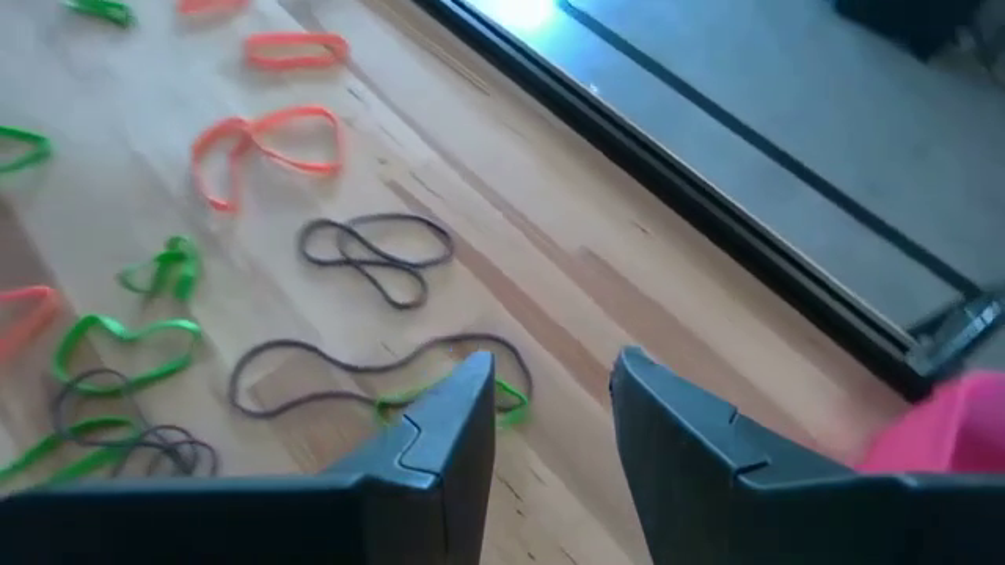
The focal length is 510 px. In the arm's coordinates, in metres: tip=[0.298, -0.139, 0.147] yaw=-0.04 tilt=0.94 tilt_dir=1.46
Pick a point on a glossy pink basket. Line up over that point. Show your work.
Glossy pink basket: pixel (947, 438)
Going straight down, the gripper lands at: (502, 502)
Error right in the image ≈ 0.181 m
Error up in the image ≈ 0.016 m
Image right, in the arm's axes = (cos(yaw), sin(yaw)) = (cos(-0.04), sin(-0.04)) = (0.999, -0.040)
Image up, in the arm's axes = (-sin(yaw), cos(yaw)) = (0.040, 0.999)
Move = error right × image right + error up × image up = 0.181 × (0.999, -0.040) + 0.016 × (0.040, 0.999) = (0.181, 0.009) m
Goal = tip + move = (0.298, -0.139) + (0.181, 0.009) = (0.479, -0.130) m
Distance to move = √(0.181² + 0.009²) = 0.181 m
Already lined up (within 0.02 m)? 0.181 ≥ 0.02, so no
